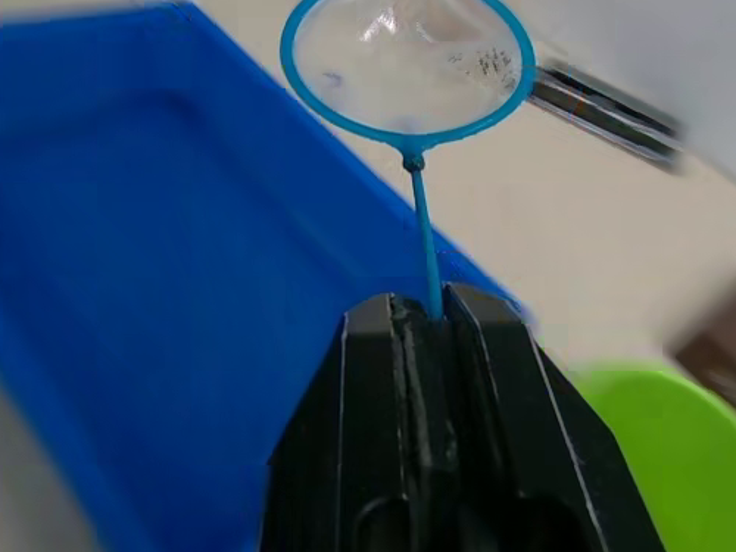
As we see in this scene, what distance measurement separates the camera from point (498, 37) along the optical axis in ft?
0.574

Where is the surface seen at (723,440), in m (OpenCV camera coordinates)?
(0.155, 0.072, 0.249)

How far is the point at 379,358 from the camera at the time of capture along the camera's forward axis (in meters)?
0.069

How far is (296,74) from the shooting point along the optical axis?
16.6 centimetres

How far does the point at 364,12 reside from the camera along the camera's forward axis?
0.176m

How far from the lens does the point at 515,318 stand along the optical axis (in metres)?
0.076

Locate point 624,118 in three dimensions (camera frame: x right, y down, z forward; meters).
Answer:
(0.252, -0.155, 0.551)

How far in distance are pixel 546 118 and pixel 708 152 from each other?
0.177 meters

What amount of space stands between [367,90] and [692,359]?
30.9 cm

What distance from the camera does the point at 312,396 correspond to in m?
0.068

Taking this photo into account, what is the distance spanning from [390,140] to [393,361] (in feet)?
0.352

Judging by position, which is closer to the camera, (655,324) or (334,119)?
(334,119)

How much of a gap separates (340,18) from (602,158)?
41.6cm

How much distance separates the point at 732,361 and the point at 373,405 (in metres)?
0.369

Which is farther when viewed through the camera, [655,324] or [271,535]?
[655,324]

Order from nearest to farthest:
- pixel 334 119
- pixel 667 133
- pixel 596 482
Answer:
1. pixel 596 482
2. pixel 334 119
3. pixel 667 133

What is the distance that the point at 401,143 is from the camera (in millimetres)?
163

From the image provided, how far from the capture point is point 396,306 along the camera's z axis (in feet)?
0.276

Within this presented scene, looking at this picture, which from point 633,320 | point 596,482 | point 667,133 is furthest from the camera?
point 667,133

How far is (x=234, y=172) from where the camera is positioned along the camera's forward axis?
0.336m

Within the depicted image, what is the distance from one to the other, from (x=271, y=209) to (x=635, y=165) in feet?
1.215

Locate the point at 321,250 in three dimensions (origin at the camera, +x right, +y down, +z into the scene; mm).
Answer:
(-26, -14, 322)
